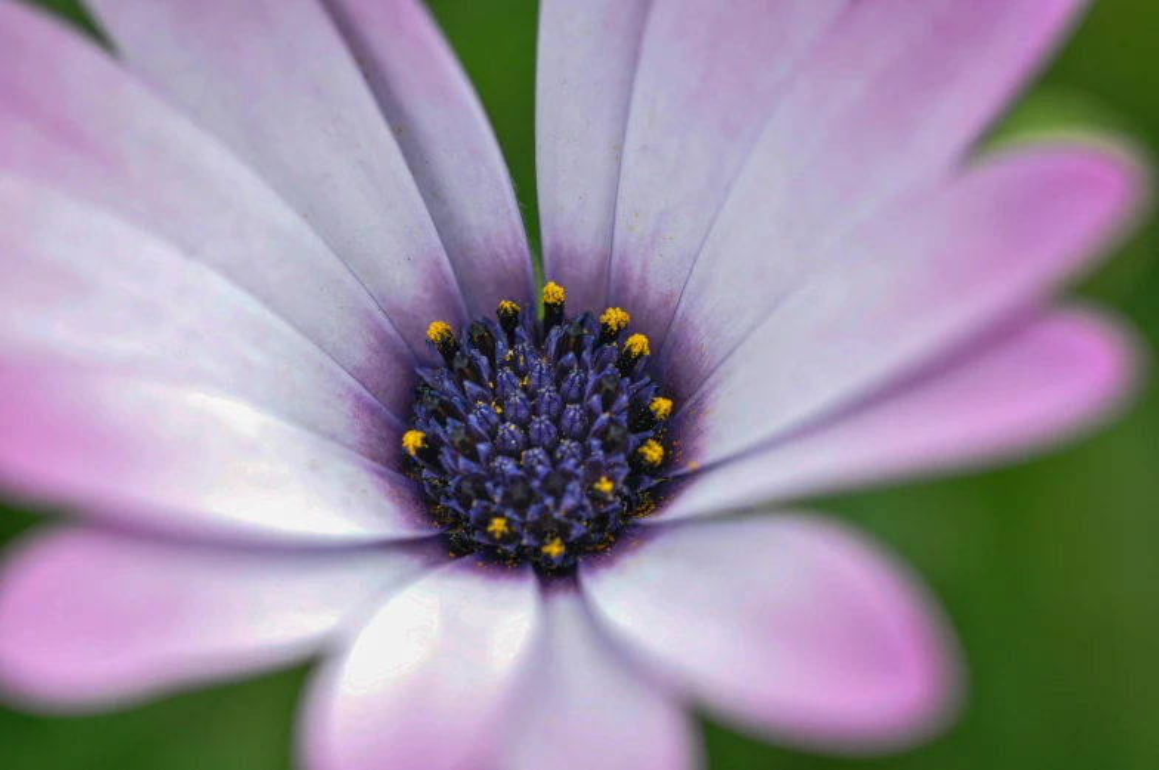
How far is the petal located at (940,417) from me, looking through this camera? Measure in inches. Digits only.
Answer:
3.4
